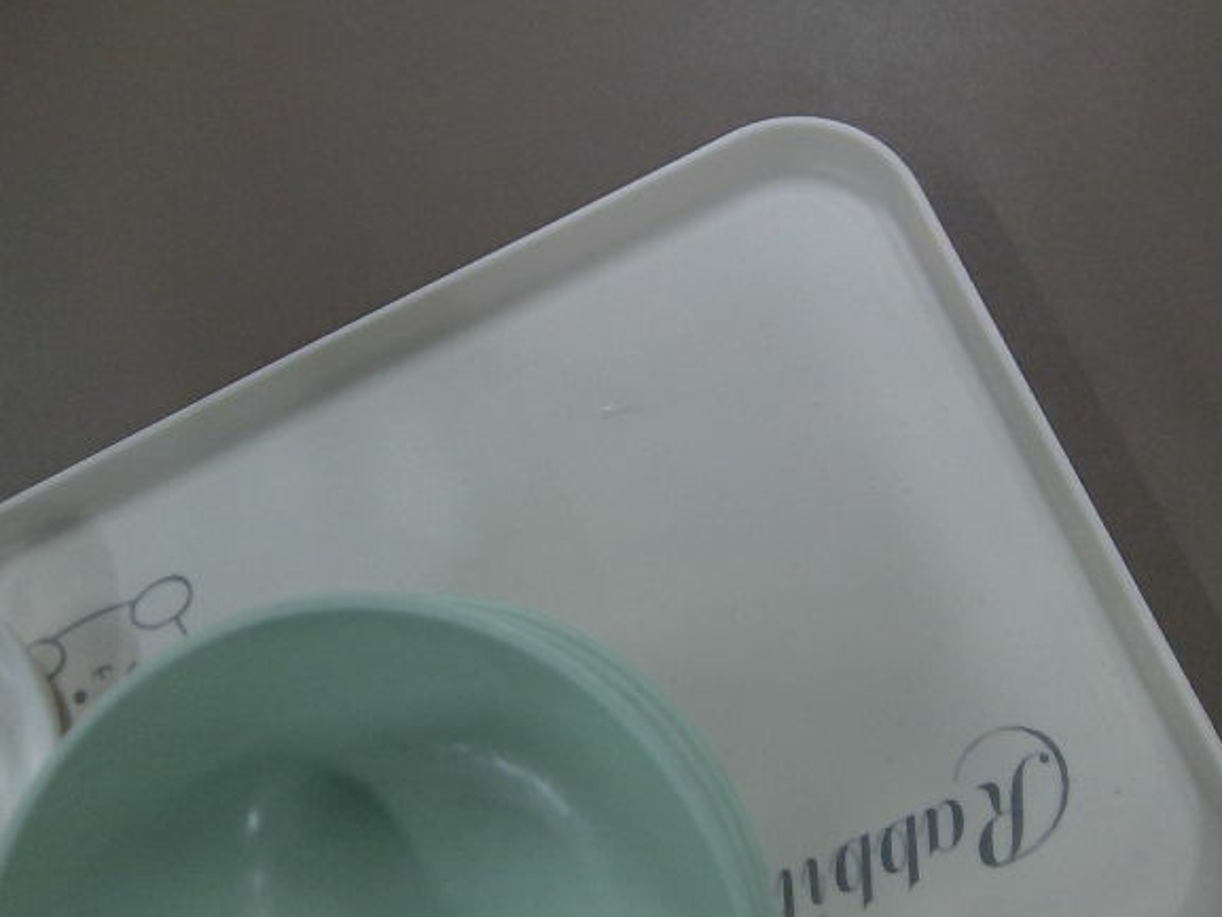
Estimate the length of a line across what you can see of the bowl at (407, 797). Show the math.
Real size ~ 14.1 cm
Edges: (28, 797), (735, 797)
Size in pixels = 735 - 28 = 707 px
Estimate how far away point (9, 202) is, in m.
0.298
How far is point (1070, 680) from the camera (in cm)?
22.4
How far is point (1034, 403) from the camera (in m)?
0.225
